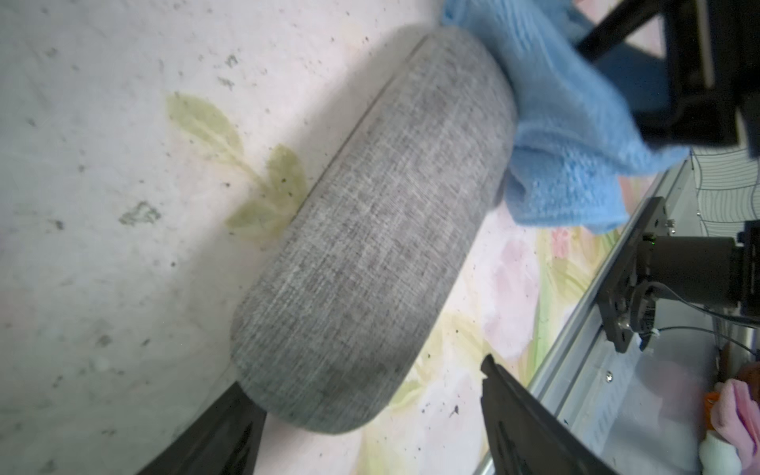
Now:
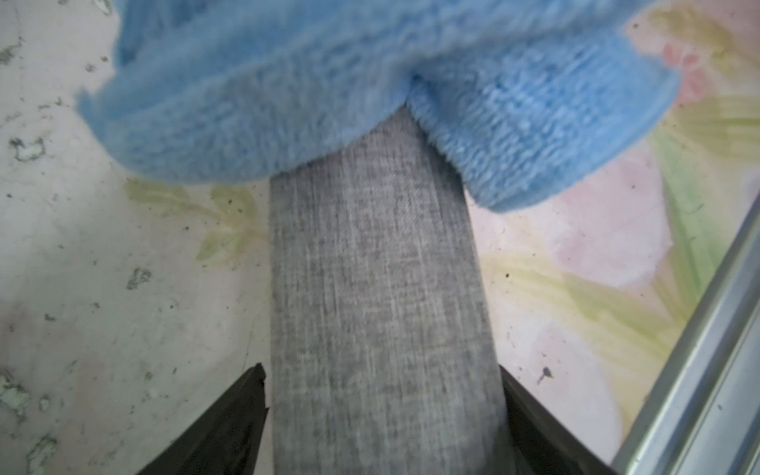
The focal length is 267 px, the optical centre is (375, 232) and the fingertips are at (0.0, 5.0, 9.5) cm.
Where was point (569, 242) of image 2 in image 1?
[492, 319]
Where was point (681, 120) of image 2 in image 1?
[553, 265]
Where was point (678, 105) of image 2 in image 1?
[555, 256]
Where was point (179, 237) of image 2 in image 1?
[215, 190]
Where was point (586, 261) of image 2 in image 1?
[496, 335]
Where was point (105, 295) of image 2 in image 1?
[79, 217]
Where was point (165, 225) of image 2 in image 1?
[203, 169]
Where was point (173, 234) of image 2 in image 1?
[208, 183]
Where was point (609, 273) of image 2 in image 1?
[503, 348]
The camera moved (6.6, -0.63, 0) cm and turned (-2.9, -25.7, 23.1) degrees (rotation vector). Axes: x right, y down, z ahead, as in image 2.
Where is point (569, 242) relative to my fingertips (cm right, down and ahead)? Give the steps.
In image 1: (492, 319)
Lens distortion: small
Corrected for the turn = (492, 319) rotated by (2.9, 25.7, -23.1) degrees = (719, 233)
Parallax in x = 719 - 569 = 150 px
Pixels from centre = 719 - 375 = 344 px
Depth = (focal length * move right - pixels from centre * move ahead) / parallax = (267 * 6.6 - 344 * 0) / 150 = (1762.2 - 0) / 150 = 1762.2 / 150 = 11.7 cm
Right of the camera = (x - centre x) * depth / focal length = (569 - 375) * 11.7 / 267 = 8.5 cm
Down from the camera = (y - centre y) * depth / focal length = (242 - 232) * 11.7 / 267 = 0.4 cm
Offset = (right, down, depth) - fingertips = (8.5, 0.4, 11.7) - (0.0, 5.0, 9.5) = (8.5, -4.6, 2.2) cm
If I closed now, would that point be between the fingertips? no
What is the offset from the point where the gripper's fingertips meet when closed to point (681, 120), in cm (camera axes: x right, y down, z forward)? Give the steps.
In image 1: (553, 265)
Lens distortion: small
Corrected for the turn = (553, 265) rotated by (2.9, 25.7, -23.1) degrees = (818, 115)
Parallax in x = 818 - 681 = 137 px
Pixels from centre = 818 - 375 = 443 px
Depth = (focal length * move right - pixels from centre * move ahead) / parallax = (267 * 6.6 - 443 * 0) / 137 = (1762.2 - 0) / 137 = 1762.2 / 137 = 12.9 cm
Right of the camera ~ 14.9 cm
Down from the camera ~ -5.1 cm
Offset = (right, down, depth) - fingertips = (14.9, -5.1, 12.9) - (0.0, 5.0, 9.5) = (14.9, -10.1, 3.4) cm
If I closed now, would that point be between the fingertips? no
